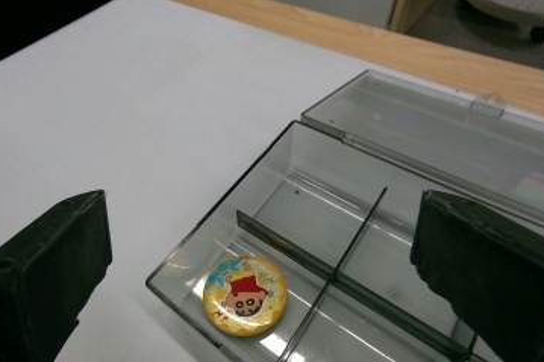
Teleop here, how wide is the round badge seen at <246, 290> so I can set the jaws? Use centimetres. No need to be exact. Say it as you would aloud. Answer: four centimetres
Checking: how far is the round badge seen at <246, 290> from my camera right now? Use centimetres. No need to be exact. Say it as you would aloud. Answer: seventeen centimetres
